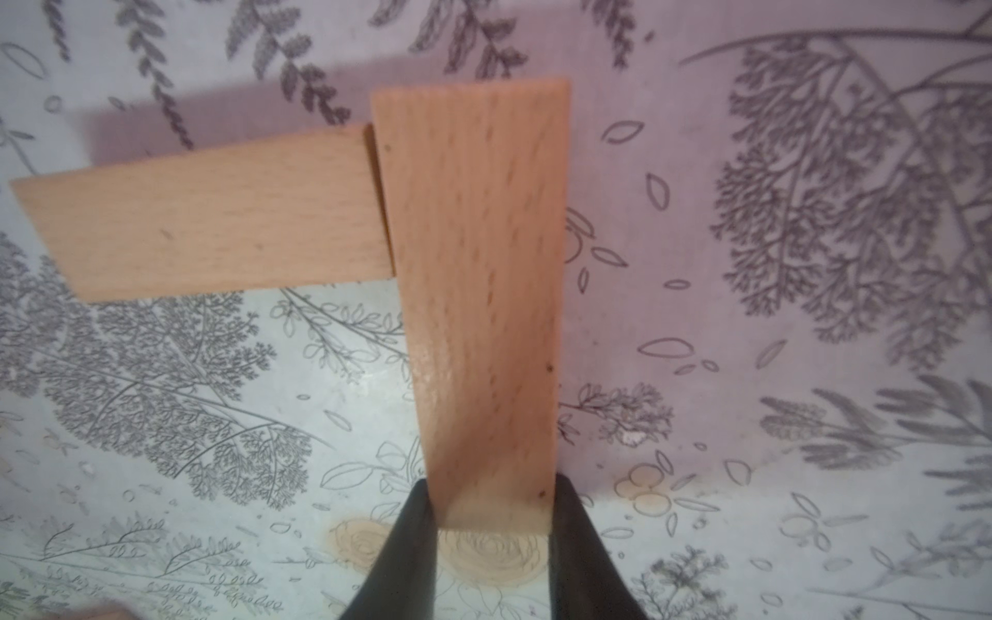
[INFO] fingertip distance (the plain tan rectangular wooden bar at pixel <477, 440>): 1.2 inches
